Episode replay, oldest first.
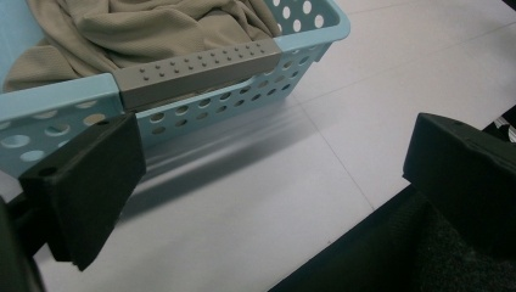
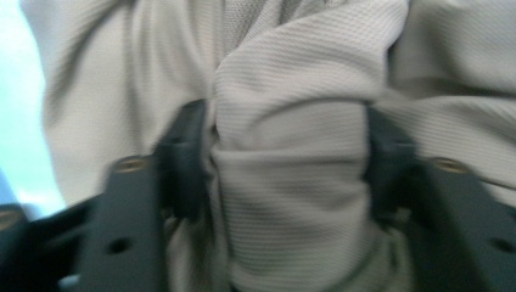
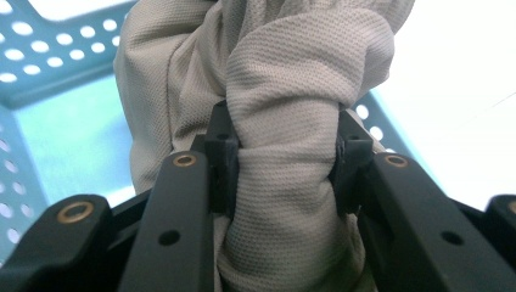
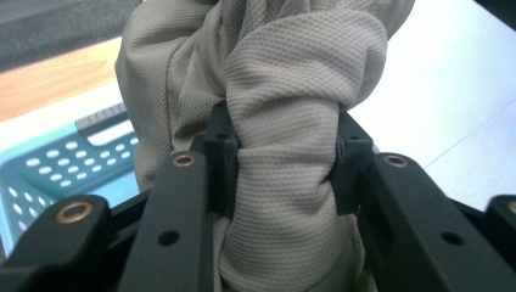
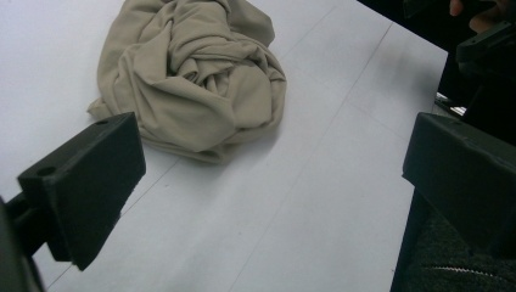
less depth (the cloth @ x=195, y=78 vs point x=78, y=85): The cloth @ x=195, y=78.
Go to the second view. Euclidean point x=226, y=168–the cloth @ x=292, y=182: 2.0 cm.
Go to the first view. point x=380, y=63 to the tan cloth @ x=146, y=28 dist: 25.0 cm.
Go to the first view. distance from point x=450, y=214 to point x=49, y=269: 17.8 cm.
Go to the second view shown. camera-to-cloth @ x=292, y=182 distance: 7.8 cm.
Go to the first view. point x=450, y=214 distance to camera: 7.3 cm.
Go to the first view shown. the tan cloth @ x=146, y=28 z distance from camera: 15.5 cm.
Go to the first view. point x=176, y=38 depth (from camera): 15.3 cm.
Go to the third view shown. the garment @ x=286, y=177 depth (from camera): 7.6 cm.
